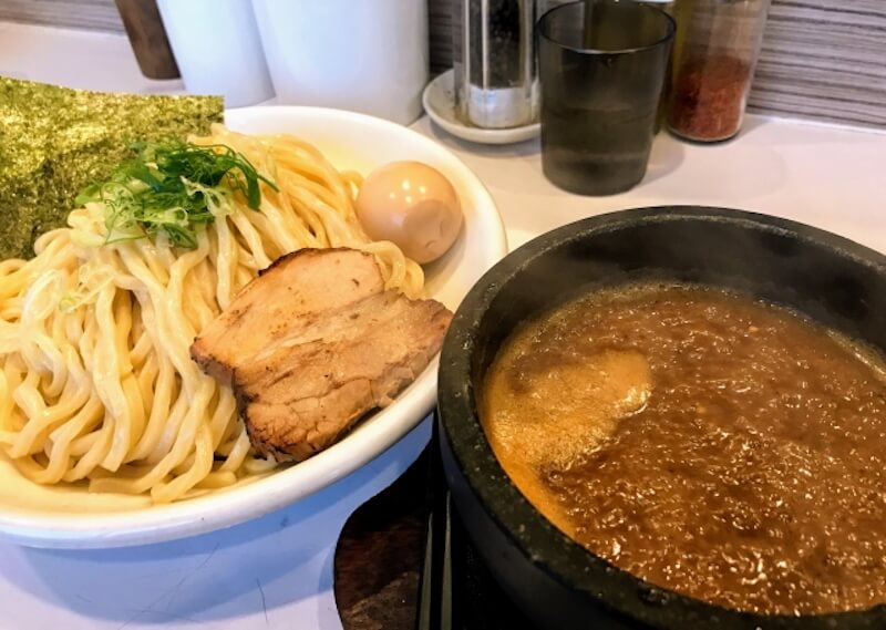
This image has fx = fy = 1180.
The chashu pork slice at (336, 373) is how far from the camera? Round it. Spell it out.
forty-five centimetres
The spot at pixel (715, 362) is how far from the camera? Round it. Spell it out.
thirty-nine centimetres
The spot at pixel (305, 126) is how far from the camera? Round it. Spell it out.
fifty-nine centimetres
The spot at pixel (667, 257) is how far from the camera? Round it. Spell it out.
forty-one centimetres
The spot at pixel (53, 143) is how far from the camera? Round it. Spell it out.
fifty-four centimetres
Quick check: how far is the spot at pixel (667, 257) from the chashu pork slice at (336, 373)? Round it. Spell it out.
thirteen centimetres
